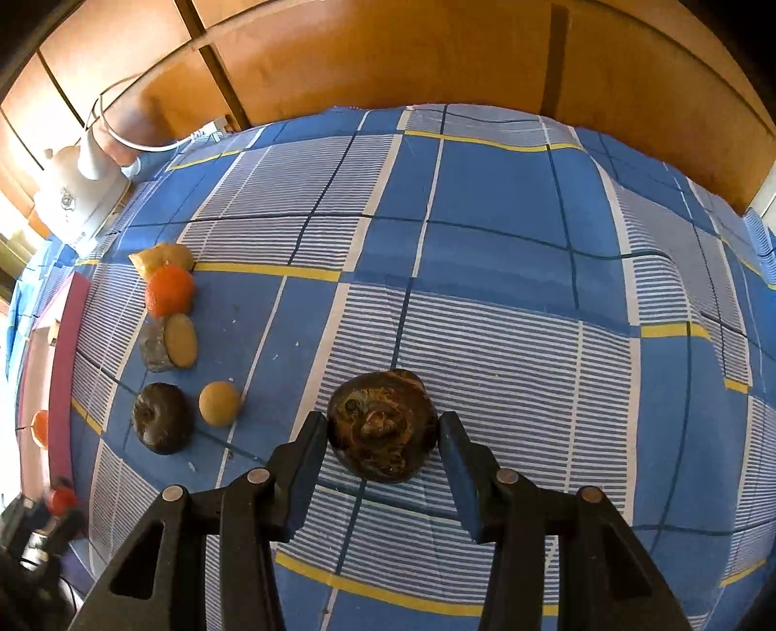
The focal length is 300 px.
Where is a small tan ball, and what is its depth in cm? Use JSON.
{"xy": [219, 403], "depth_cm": 13.1}
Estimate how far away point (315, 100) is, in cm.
26.6
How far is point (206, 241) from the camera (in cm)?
20.3
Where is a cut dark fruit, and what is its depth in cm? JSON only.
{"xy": [170, 342], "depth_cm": 14.0}
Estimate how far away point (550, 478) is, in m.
0.110
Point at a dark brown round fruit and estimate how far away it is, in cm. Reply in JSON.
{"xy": [381, 440], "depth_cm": 11.0}
